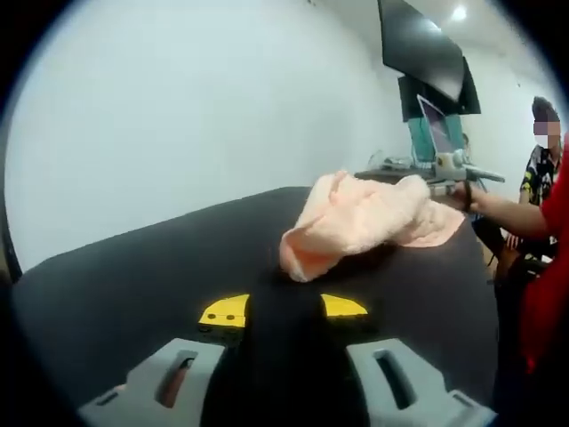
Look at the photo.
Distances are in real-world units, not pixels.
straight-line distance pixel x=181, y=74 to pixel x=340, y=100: 0.905 m
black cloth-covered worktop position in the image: x=133, y=276
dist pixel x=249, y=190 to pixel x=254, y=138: 0.203 m
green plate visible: no
